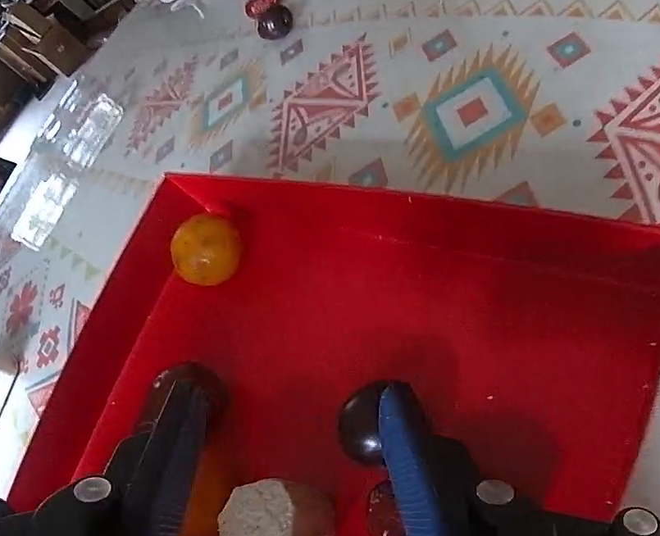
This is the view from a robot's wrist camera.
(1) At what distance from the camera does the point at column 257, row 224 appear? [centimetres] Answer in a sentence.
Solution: Along the camera's viewing axis, the point at column 257, row 224 is 23.9 cm out.
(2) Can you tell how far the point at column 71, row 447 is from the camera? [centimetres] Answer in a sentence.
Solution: The distance from the camera to the point at column 71, row 447 is 22.7 cm.
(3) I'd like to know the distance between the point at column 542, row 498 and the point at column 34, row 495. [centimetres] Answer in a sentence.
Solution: A straight line from the point at column 542, row 498 to the point at column 34, row 495 would be 23.7 cm long.
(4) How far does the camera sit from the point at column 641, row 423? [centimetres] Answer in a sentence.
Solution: The camera sees the point at column 641, row 423 at a depth of 11.6 cm.
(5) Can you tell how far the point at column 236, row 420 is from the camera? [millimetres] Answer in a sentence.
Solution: Relative to the camera, the point at column 236, row 420 sits at a depth of 194 mm.
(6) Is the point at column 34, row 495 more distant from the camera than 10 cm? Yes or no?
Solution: Yes
